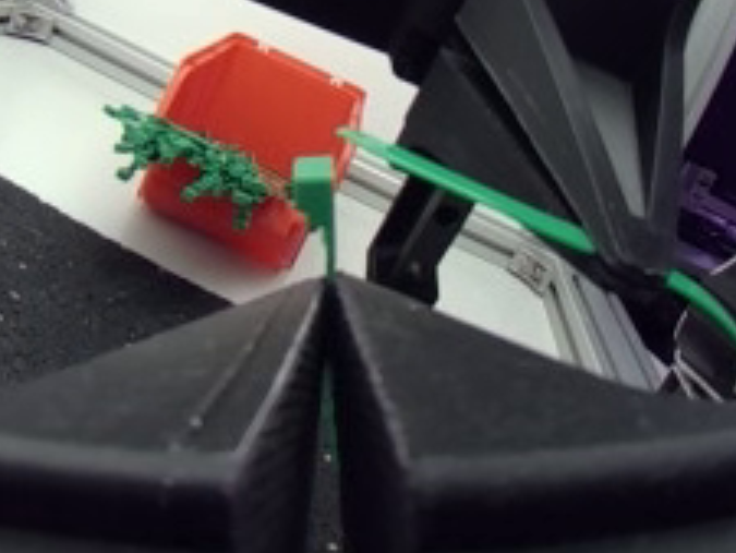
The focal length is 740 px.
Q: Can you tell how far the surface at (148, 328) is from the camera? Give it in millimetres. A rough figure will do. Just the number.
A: 416
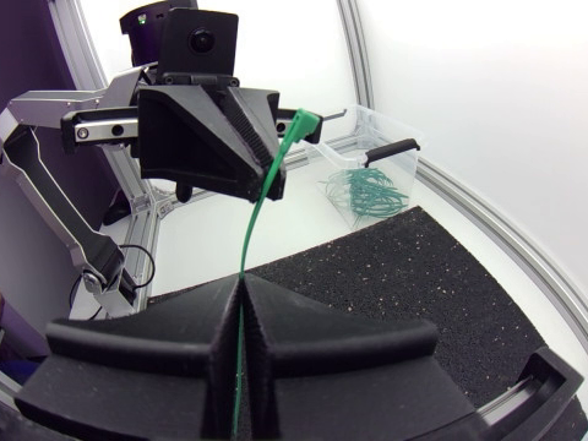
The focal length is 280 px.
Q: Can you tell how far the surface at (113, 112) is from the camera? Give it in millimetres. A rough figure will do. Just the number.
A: 121
